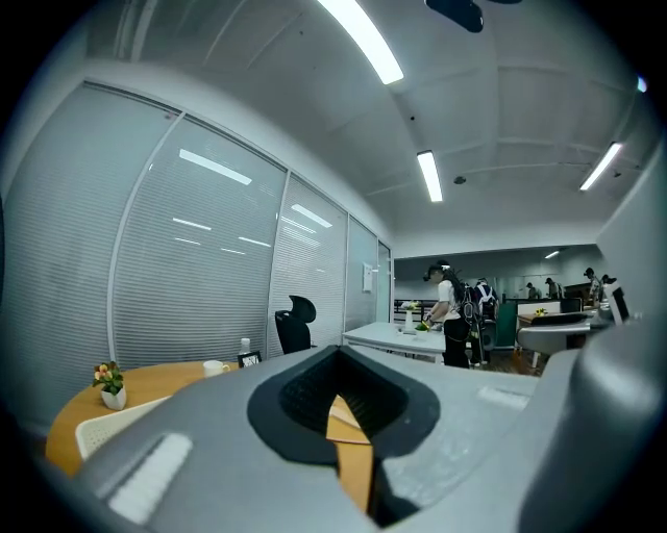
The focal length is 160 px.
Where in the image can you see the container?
(103, 431)

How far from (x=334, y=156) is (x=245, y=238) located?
184.3 centimetres

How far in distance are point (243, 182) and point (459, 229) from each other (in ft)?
12.397

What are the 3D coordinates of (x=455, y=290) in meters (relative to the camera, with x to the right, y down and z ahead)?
(1.240, 0.214, 1.366)

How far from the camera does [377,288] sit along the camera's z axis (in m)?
2.832

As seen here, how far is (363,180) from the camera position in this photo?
2.676m

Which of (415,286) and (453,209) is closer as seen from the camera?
(453,209)

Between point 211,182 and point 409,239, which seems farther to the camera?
point 409,239

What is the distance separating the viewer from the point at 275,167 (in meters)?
1.258

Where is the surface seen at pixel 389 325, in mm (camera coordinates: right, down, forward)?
(721, 729, 1945)

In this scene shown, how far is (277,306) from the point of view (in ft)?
4.034

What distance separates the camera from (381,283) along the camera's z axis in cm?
304.4

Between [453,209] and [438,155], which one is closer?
[438,155]

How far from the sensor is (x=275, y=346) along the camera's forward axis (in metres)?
1.172

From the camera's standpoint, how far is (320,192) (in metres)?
1.700

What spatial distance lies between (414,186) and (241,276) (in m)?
3.457

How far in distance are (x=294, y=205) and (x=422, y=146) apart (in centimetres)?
230.9

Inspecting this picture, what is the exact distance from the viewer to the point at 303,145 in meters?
1.546
